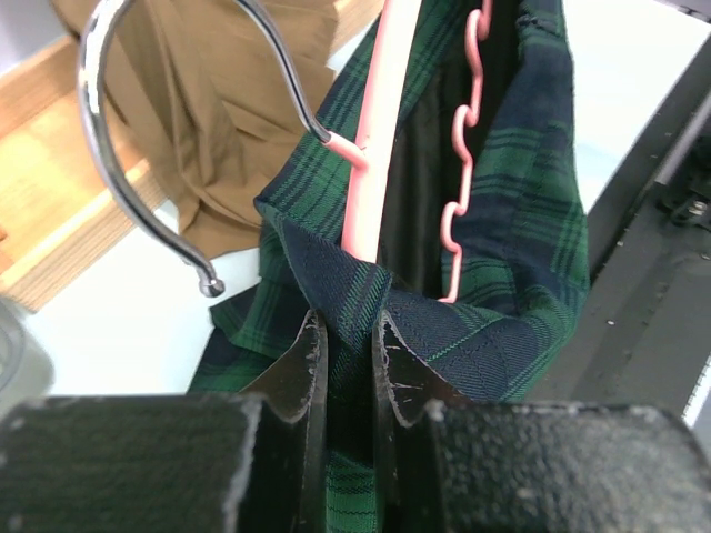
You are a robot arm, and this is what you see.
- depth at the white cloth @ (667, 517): white cloth not found
- depth at the spot at pixel (542, 141): 24.3 centimetres
- larger camera distance the cloth @ (522, 221) or the spot at pixel (187, 64): the spot at pixel (187, 64)
- the spot at pixel (427, 150) depth value: 23.9 centimetres
